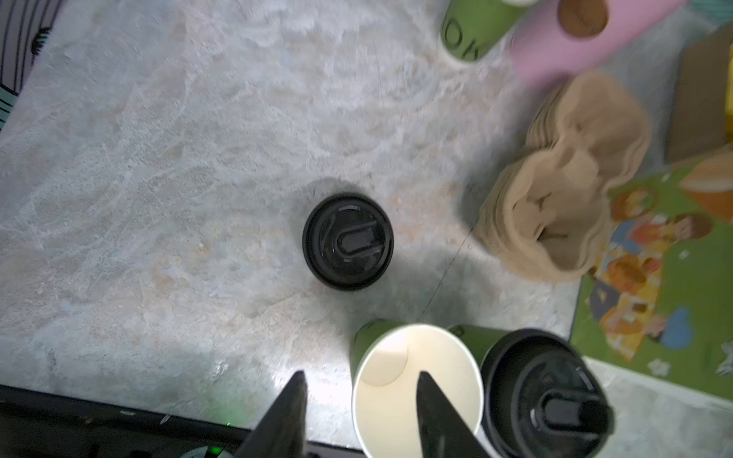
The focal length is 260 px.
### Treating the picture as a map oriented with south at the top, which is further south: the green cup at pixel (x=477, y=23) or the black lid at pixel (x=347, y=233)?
the green cup

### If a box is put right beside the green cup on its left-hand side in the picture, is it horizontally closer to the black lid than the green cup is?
yes

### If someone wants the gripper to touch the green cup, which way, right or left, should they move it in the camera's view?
right

